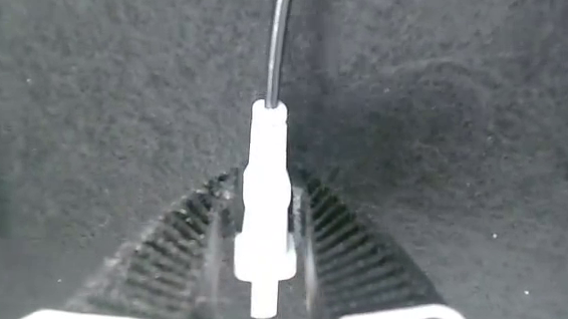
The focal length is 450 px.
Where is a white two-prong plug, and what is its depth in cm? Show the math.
Position in the image: (264, 245)
Edge pixels: (264, 104), (264, 318)
Apparent size = 318 − 104 = 214 px
True size ≈ 5.7 cm
Depth = focal length × true size / apparent size = 450 × 5.7 / 214 = 12.0 cm
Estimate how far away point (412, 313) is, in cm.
7.9
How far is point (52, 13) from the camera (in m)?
0.106
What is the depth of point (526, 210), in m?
0.129
